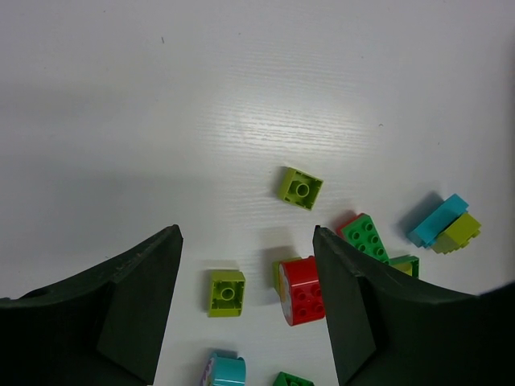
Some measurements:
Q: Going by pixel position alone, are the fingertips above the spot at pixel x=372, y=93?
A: No.
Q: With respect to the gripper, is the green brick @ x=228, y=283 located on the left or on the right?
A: left
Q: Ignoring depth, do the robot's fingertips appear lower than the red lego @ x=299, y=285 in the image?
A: No.
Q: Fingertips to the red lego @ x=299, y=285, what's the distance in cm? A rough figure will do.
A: 15
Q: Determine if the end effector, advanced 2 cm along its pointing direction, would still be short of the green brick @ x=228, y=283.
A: Yes.
